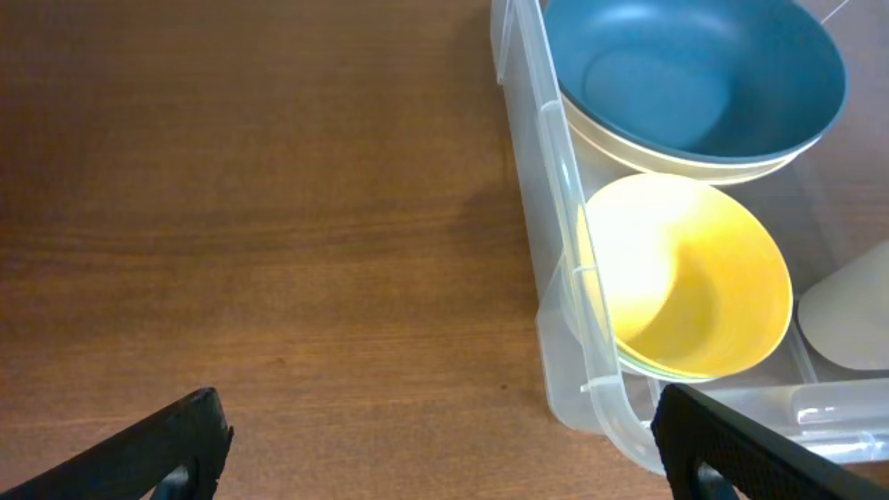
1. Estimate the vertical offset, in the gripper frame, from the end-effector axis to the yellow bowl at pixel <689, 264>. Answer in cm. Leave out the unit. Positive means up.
-6.7
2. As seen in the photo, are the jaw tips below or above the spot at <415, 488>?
Above
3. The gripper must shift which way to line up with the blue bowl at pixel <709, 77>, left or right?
right
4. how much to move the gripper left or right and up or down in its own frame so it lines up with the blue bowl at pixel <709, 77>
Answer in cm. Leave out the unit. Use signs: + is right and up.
(+21.4, +4.0)
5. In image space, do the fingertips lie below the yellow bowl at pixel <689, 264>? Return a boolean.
True
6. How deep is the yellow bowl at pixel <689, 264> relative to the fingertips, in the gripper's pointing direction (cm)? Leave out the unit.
19.5
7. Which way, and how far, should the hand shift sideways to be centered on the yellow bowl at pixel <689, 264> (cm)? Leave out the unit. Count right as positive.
+16.3
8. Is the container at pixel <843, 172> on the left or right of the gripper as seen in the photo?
right
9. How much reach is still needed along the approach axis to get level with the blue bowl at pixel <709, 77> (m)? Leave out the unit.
0.319
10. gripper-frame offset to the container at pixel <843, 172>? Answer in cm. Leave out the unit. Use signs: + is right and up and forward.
(+32.5, -3.0, +28.6)
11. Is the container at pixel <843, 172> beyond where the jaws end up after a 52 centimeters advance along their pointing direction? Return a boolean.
False
